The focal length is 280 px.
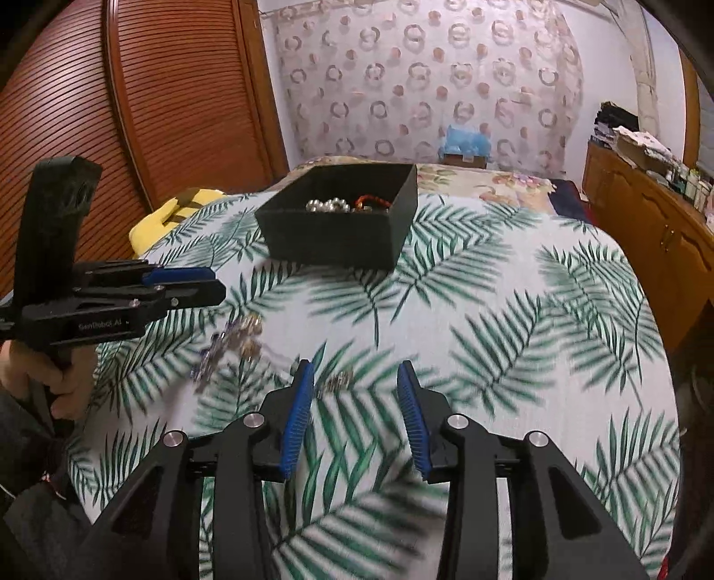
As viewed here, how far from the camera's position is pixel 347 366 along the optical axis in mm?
170

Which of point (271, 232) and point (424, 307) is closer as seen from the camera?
point (424, 307)

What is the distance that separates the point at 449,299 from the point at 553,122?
6.854 feet

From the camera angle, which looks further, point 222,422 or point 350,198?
point 350,198

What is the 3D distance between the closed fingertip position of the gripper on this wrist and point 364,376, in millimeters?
36

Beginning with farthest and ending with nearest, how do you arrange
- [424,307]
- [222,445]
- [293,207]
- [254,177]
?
[254,177]
[293,207]
[424,307]
[222,445]

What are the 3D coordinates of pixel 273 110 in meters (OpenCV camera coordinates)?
(-0.675, -1.574, 1.805)

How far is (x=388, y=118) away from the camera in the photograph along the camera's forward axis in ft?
5.68

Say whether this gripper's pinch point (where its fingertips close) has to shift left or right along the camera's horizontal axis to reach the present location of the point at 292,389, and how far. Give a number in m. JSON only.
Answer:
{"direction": "left", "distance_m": 0.024}

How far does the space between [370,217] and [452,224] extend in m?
0.12

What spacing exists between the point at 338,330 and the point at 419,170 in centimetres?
124.4

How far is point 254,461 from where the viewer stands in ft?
0.20

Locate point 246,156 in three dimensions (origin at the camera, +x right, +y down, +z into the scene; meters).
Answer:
(-0.532, -0.704, 1.130)

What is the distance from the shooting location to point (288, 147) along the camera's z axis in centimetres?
210.9

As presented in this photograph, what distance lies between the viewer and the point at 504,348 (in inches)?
6.30

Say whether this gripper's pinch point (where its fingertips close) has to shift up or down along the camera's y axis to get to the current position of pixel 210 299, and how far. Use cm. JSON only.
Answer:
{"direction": "up", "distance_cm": 3.8}

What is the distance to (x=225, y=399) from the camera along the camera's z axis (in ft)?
0.53

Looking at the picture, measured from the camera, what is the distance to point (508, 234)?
0.25 m

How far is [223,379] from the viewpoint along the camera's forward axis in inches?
6.84

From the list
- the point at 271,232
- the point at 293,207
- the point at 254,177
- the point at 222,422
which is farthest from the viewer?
the point at 254,177

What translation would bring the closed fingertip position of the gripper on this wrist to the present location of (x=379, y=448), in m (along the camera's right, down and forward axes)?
(0.012, 0.041, 0.001)

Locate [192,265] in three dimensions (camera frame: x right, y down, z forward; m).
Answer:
(-0.203, -0.044, 0.297)

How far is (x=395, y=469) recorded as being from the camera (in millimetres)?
121

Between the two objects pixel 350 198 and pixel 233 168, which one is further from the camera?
pixel 233 168

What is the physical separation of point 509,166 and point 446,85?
74.9 centimetres

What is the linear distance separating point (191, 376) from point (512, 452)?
208mm

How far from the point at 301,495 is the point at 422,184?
1198mm
